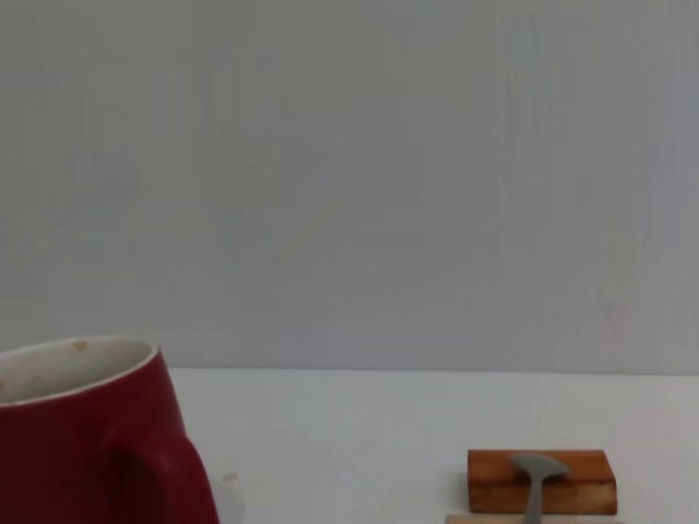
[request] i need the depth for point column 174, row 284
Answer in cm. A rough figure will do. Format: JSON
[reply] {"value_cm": 51}
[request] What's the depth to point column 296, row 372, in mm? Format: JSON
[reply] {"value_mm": 492}
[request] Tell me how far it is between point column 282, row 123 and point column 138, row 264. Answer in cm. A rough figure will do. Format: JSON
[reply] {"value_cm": 16}
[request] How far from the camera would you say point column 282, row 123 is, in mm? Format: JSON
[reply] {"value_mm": 454}
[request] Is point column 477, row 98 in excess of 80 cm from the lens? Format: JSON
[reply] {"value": false}
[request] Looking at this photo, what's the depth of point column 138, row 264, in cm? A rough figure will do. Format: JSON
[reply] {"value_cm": 51}
